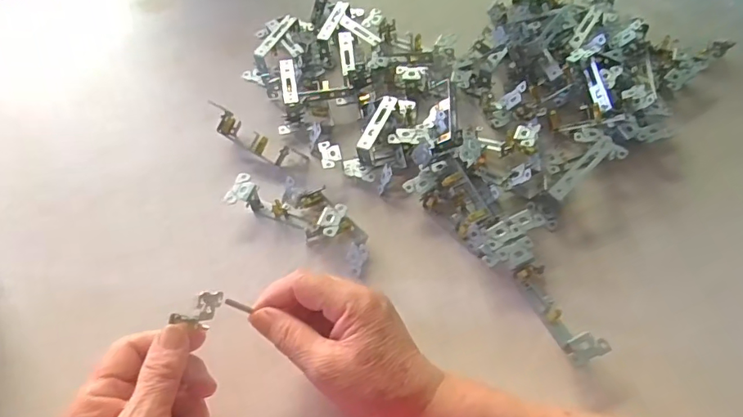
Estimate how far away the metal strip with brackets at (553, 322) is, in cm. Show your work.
Edges: (518, 267), (595, 357)
True span: about 9.3 cm
Span in the image = sqrt((595 - 518)^2 + (357 - 267)^2) = 118 px
Focal length: about 510 px
Depth = focal length * true span / span in the image = 510 * 9.3 / 118 = 40.2 cm
